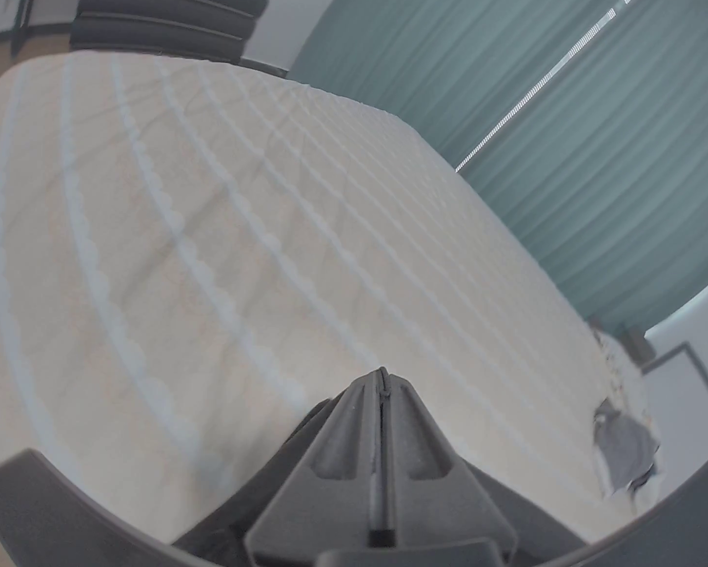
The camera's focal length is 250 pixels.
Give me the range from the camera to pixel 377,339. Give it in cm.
25.9 cm
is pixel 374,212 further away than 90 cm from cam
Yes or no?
No
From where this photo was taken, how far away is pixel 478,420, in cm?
26.5 cm
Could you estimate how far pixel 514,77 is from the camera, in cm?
94.7 cm
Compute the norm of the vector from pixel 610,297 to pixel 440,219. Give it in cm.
159.2 cm
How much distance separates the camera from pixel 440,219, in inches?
21.8 in
